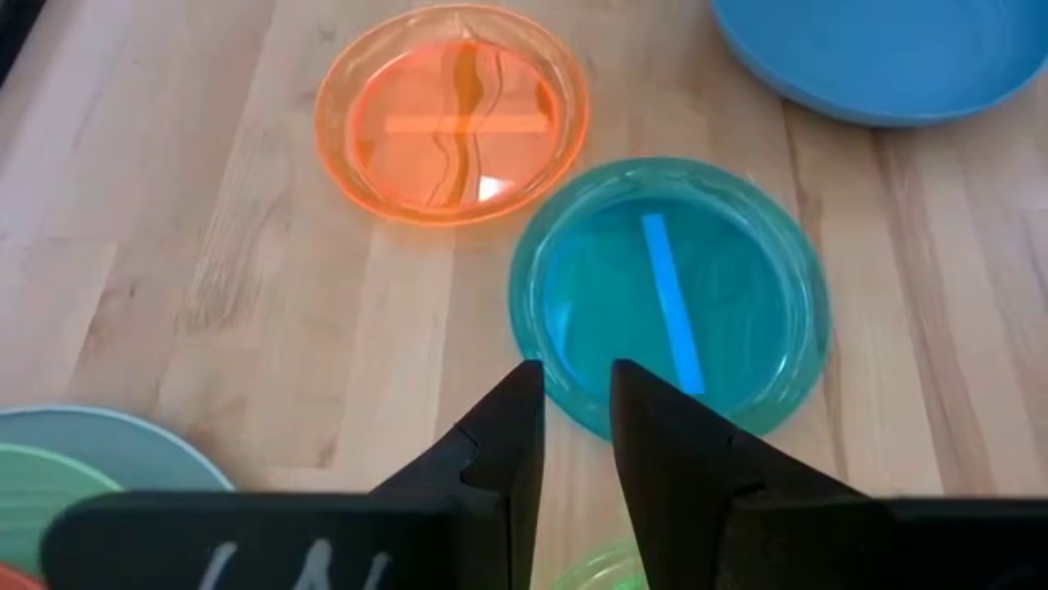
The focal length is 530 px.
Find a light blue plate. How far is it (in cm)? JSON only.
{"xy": [886, 63], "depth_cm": 32.1}
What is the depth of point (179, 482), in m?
0.23
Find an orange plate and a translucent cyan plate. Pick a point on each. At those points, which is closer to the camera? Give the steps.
Orange plate: pixel (452, 104), depth ~ 32.1 cm
Translucent cyan plate: pixel (667, 271), depth ~ 27.8 cm
Comparison: 27.8 < 32.1
Answer: translucent cyan plate
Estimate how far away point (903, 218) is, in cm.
28.8
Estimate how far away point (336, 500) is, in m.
0.04
